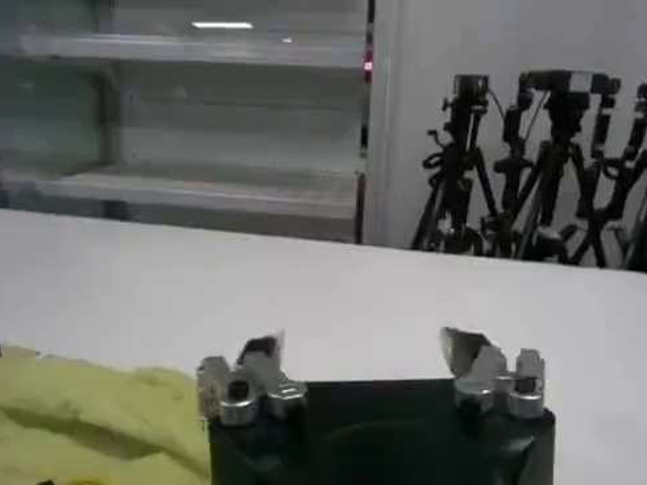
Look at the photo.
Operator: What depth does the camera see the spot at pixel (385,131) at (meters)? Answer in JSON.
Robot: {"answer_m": 1.473}
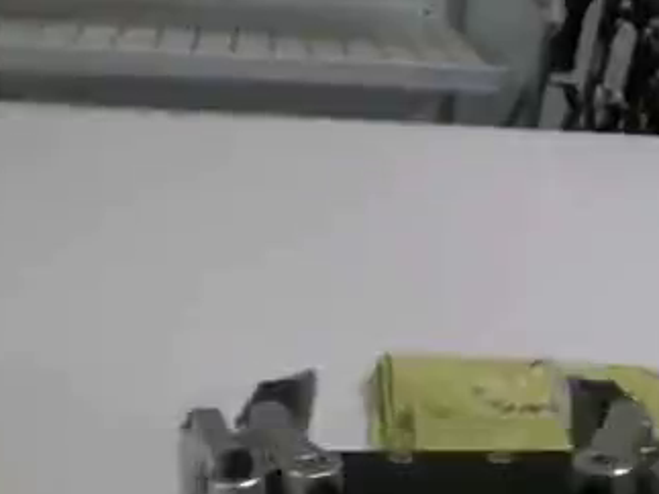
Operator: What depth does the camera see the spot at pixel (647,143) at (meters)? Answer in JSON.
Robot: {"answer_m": 0.604}
